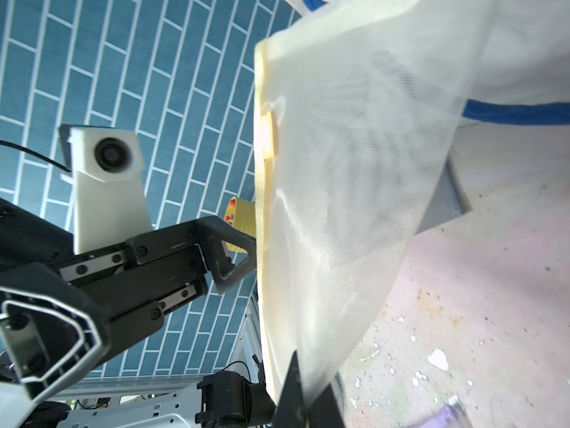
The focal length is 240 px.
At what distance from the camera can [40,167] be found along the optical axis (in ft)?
1.668

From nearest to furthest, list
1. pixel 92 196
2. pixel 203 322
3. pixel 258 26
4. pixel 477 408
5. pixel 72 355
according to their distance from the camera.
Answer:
1. pixel 72 355
2. pixel 92 196
3. pixel 477 408
4. pixel 258 26
5. pixel 203 322

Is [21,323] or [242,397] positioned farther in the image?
[242,397]

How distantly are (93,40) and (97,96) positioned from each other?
0.090 m

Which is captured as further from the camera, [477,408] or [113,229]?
[477,408]

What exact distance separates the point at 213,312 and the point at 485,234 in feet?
2.275

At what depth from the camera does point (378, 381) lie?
0.287m

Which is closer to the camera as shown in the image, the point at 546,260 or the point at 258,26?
the point at 546,260

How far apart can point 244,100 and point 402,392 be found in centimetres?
61.3

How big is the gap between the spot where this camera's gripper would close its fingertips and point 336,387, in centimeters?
32.0

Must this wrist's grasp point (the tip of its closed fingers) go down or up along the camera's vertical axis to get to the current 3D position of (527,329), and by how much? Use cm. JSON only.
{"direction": "down", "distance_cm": 3.3}

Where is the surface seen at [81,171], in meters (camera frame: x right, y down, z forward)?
(-0.122, -0.024, 0.155)

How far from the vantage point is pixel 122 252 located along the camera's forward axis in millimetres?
165

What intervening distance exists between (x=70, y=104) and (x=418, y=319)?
2.257ft

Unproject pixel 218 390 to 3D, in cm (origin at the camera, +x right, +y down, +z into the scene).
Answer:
(-11.0, 27.5, 40.2)

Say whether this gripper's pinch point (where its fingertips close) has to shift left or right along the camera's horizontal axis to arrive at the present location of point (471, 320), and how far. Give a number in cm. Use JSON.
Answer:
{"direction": "right", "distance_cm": 17.1}

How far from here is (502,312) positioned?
0.195m

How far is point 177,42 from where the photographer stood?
53.4cm

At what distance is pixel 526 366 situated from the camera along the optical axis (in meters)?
0.173

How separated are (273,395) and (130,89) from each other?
1.979 ft

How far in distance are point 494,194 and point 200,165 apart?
576 mm

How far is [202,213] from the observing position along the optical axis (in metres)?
0.644

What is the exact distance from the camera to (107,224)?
0.537 ft

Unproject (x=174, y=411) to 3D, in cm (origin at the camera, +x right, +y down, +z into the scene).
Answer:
(-16.9, 28.6, 37.7)

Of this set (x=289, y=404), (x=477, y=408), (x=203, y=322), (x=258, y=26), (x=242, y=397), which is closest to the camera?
(x=289, y=404)

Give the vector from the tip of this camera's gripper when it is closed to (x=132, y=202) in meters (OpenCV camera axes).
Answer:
(-0.111, -0.061, 0.080)

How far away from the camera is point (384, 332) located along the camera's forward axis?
11.64 inches
